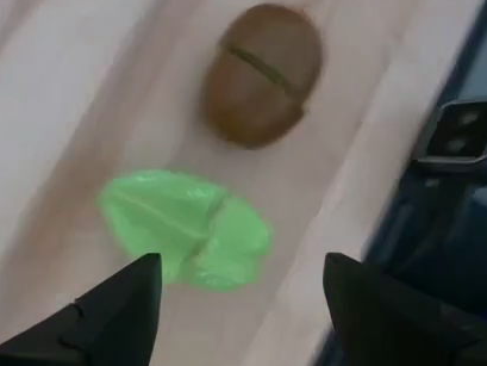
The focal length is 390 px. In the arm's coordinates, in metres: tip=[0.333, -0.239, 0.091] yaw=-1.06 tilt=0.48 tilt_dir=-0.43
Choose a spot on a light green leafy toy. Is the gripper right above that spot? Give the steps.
Light green leafy toy: at (175, 216)
Spot straight below the gripper: (180, 241)
Offset right in the picture ≈ -0.001 m
Offset up in the picture ≈ 0.010 m
Picture right, in the arm's axes = (cos(yaw), sin(yaw)) = (cos(-1.06), sin(-1.06)) = (0.489, -0.872)
Picture up, in the arm's axes = (-sin(yaw), cos(yaw)) = (0.872, 0.489)
Move = offset right × picture right + offset up × picture up = -0.001 × (0.489, -0.872) + 0.010 × (0.872, 0.489) = (0.008, 0.006) m
Target = tip + move = (0.333, -0.239) + (0.008, 0.006) = (0.341, -0.233) m
Length of the move = √(0.008² + 0.006²) = 0.010 m
Lined up (within 0.02 m)? 0.010 < 0.02, so yes
